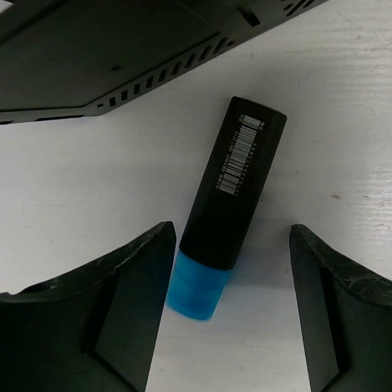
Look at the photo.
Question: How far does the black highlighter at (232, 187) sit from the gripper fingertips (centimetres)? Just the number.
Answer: 2.5

